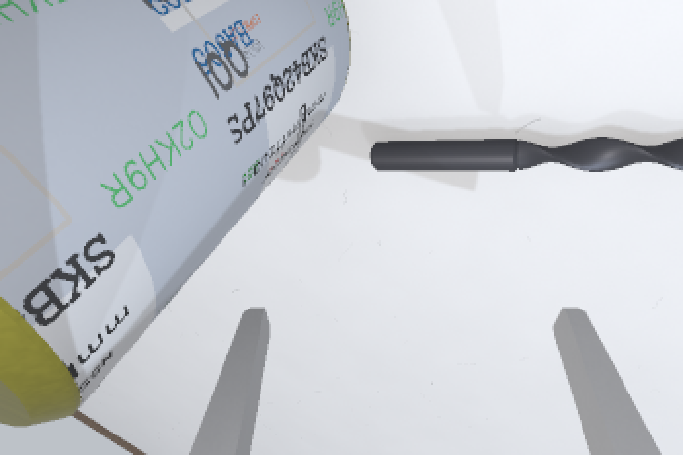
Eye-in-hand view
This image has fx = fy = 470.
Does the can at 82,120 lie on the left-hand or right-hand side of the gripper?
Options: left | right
left
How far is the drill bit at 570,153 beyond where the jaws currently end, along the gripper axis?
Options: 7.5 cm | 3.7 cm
3.7 cm
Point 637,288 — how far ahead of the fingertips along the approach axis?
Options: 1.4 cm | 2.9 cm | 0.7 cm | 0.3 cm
2.9 cm
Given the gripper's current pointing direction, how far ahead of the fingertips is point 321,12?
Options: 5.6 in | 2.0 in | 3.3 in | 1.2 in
2.0 in
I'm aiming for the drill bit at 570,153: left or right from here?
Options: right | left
right
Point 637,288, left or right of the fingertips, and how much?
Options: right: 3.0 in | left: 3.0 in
right: 3.0 in
